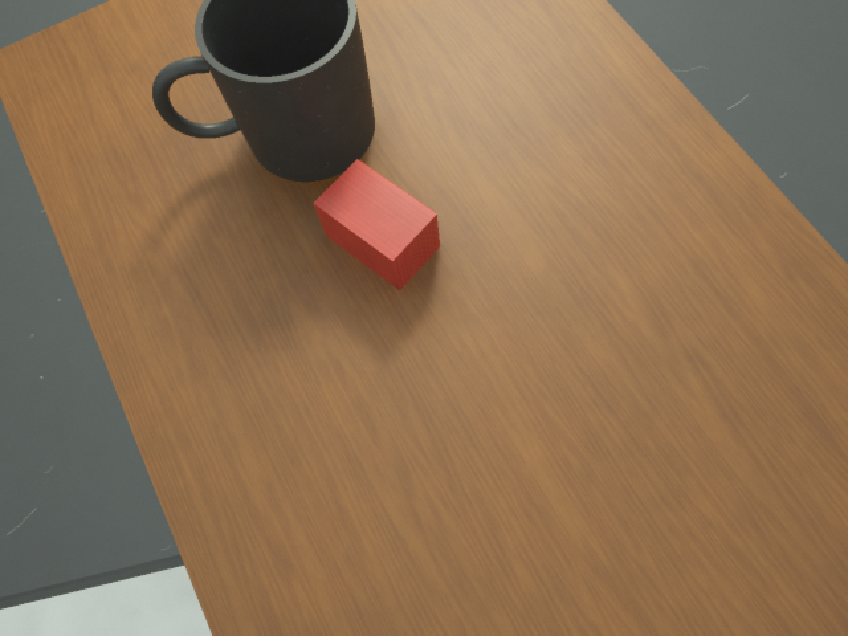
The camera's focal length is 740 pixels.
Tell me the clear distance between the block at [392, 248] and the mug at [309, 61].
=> 2.4 cm.
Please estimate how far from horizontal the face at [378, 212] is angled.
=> 0°.
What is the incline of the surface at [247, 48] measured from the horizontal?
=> 89°.
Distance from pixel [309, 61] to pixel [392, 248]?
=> 17.7 cm.
